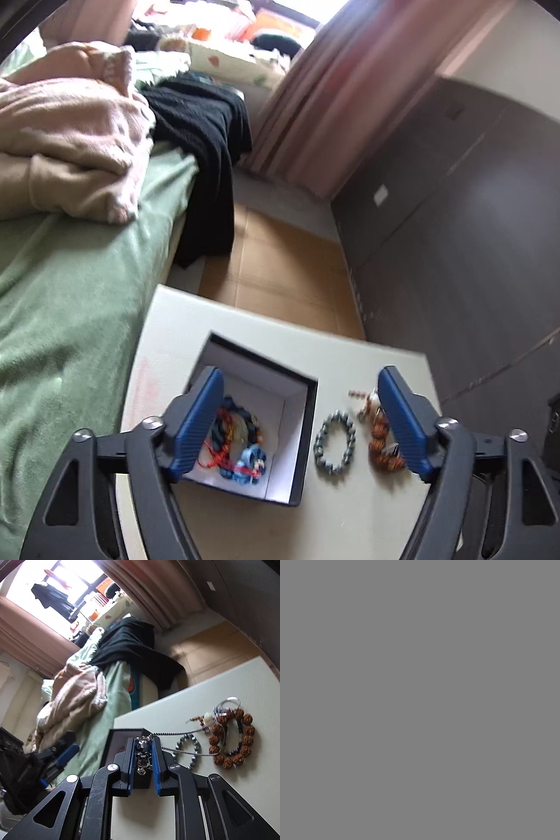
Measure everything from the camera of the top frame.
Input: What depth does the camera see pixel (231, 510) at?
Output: 15.5cm.
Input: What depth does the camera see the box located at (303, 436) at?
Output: 18.6cm.
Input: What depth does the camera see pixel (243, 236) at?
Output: 110.7cm.
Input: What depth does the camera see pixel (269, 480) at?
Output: 18.3cm.
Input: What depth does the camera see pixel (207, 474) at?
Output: 16.6cm.
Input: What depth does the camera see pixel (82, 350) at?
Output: 18.4cm.
